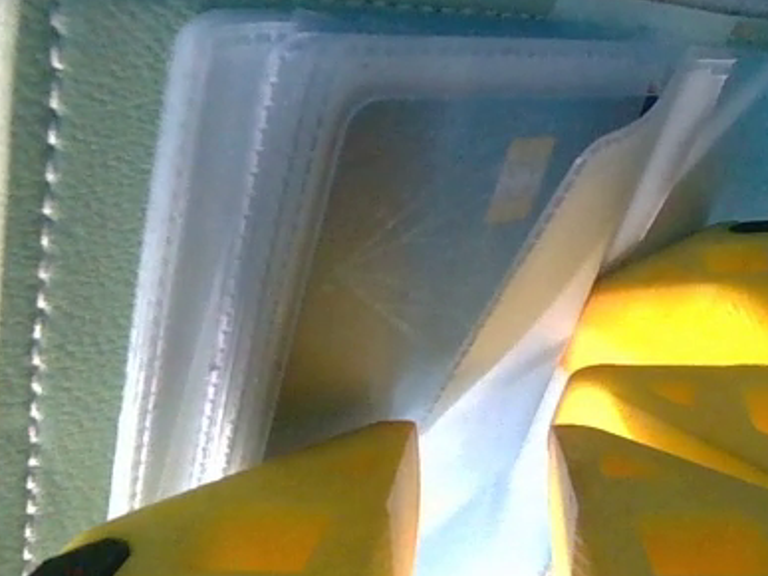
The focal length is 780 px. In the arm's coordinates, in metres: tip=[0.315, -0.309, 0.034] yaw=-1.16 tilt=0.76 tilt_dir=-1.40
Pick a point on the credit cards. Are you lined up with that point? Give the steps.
Credit cards: pixel (433, 241)
Going straight down, the gripper lands at: (423, 405)
Error right in the image ≈ 0.003 m
Error up in the image ≈ 0.027 m
Image right, in the arm's axes = (cos(yaw), sin(yaw)) = (cos(-1.16), sin(-1.16)) = (0.399, -0.917)
Image up, in the arm's axes = (-sin(yaw), cos(yaw)) = (0.917, 0.399)
Move = error right × image right + error up × image up = 0.003 × (0.399, -0.917) + 0.027 × (0.917, 0.399) = (0.026, 0.008) m
New position = tip + move = (0.315, -0.309) + (0.026, 0.008) = (0.341, -0.301) m
Length of the move = √(0.026² + 0.008²) = 0.027 m
Lined up (within 0.02 m)? 0.027 ≥ 0.02, so no
